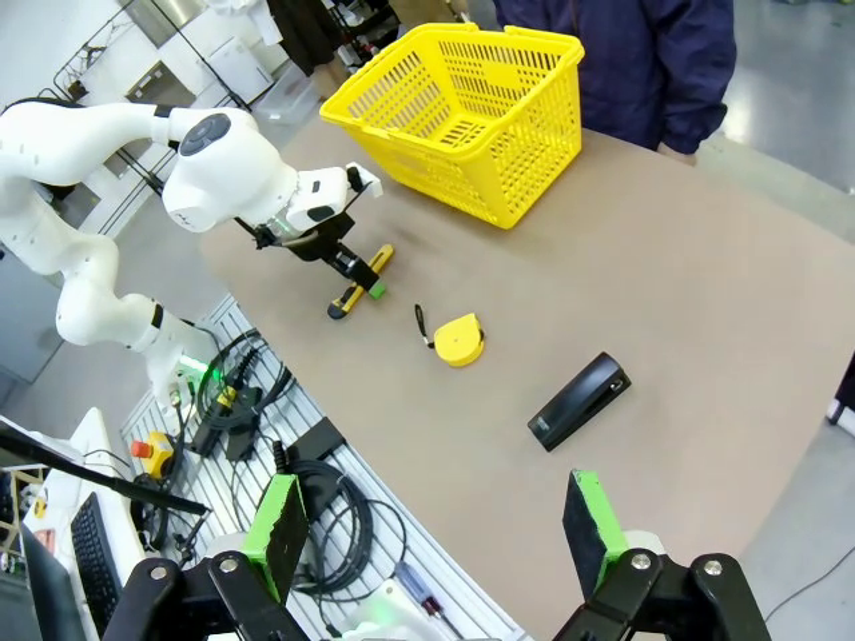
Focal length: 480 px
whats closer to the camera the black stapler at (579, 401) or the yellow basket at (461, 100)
black stapler
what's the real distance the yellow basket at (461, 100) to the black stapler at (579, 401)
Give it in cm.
60.6
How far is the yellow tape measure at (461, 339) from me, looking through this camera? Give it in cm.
59.1
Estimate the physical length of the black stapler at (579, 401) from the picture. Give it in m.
0.112
